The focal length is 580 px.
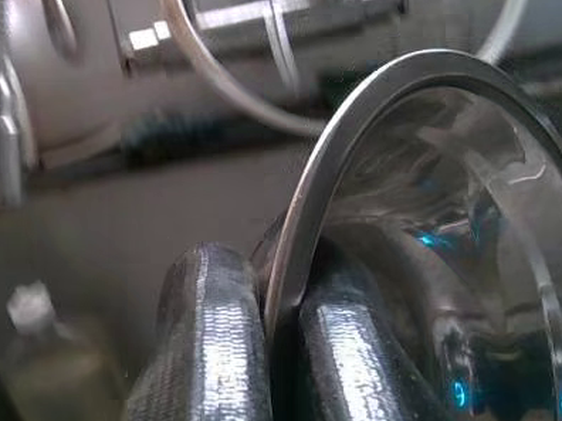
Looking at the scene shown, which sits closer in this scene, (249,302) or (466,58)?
(249,302)

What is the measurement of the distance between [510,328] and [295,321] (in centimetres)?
12.1

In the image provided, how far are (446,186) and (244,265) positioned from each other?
9.6 centimetres

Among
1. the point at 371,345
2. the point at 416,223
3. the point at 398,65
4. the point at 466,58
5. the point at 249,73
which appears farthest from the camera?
the point at 249,73

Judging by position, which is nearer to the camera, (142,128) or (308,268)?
(308,268)

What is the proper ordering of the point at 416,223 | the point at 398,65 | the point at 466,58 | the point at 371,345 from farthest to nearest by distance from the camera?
the point at 416,223
the point at 466,58
the point at 398,65
the point at 371,345

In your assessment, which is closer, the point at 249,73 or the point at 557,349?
the point at 557,349

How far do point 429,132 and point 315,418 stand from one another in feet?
0.326

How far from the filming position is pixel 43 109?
424 millimetres

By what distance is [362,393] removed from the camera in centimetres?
6.0

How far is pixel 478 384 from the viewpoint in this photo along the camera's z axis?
6.57 inches

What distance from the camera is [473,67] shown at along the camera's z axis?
0.137 metres

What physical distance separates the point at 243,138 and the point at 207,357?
1.061 ft

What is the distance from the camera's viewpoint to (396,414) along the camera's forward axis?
0.059 m

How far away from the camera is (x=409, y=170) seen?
0.151 metres

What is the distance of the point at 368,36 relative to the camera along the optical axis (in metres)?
0.381

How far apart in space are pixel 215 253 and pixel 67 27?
1.248ft

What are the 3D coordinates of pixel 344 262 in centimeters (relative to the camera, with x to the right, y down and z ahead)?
(0.9, 0.8, 8.3)

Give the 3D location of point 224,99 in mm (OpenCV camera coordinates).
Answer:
(-36, -71, 360)

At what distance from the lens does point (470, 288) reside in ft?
0.557

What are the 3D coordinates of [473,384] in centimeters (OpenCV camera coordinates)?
(5.6, 5.1, 16.6)

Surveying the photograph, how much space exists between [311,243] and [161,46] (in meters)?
0.315

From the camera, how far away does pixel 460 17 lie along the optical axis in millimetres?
385
